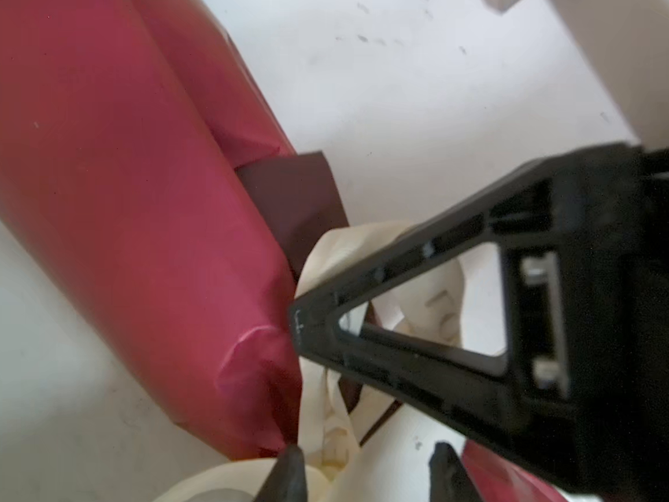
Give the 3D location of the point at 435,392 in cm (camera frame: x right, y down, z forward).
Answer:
(2.6, 3.4, 9.7)

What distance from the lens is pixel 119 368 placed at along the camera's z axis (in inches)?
6.63

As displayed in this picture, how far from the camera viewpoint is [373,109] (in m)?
0.266

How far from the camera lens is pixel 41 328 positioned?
170mm

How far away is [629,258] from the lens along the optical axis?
0.215ft

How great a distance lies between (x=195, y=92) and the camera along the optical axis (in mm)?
150

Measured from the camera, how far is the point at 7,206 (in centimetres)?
13.3

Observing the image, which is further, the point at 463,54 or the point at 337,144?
the point at 463,54

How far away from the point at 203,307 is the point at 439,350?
0.071 meters

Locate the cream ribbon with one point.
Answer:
(358, 475)

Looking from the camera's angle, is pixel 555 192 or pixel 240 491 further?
pixel 240 491

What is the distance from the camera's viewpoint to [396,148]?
0.255 m

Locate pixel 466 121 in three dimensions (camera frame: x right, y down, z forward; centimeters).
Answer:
(10.0, -9.1, 28.2)

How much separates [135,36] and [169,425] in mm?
137

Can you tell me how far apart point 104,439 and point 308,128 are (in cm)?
18.0

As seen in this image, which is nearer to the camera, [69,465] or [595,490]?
[595,490]

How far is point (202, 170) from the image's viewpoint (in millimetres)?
131

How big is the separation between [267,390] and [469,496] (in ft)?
0.256
